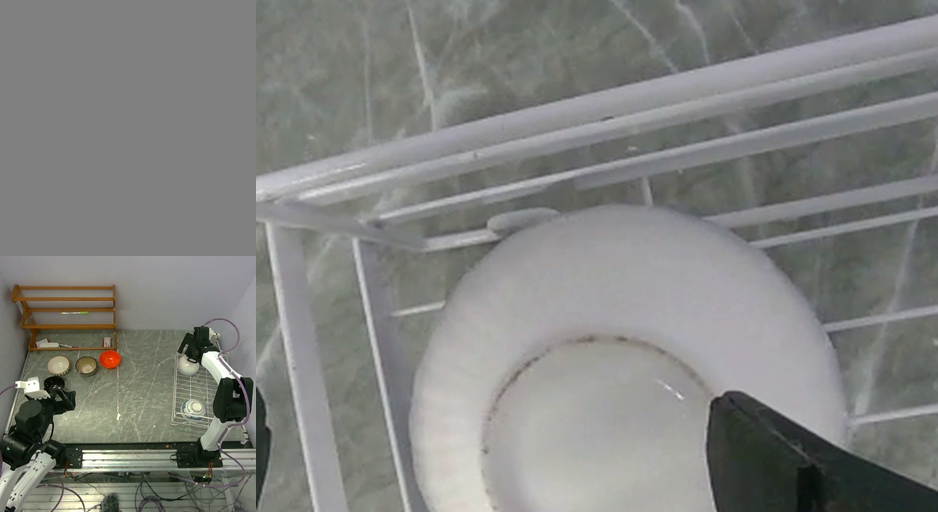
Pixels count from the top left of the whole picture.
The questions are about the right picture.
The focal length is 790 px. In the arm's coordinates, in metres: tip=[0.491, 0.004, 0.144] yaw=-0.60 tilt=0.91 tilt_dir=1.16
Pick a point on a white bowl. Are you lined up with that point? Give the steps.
White bowl: pixel (622, 417)
Going straight down, the gripper lands at: (525, 390)
Gap right in the image ~ 0.021 m
Gap up in the image ~ -0.005 m
Image right, in the arm's axes = (cos(yaw), sin(yaw)) = (cos(-0.60), sin(-0.60)) = (0.825, -0.565)
Image up, in the arm's axes = (-sin(yaw), cos(yaw)) = (0.565, 0.825)
Move = gap right * image right + gap up * image up = 0.021 * (0.825, -0.565) + (-0.005) * (0.565, 0.825) = (0.015, -0.016) m
New position = tip + move = (0.491, 0.004) + (0.015, -0.016) = (0.506, -0.012) m
Distance to move = sqrt(0.015**2 + (-0.016)**2) = 0.022 m
Lined up (within 0.02 m)? 0.022 >= 0.02, so no
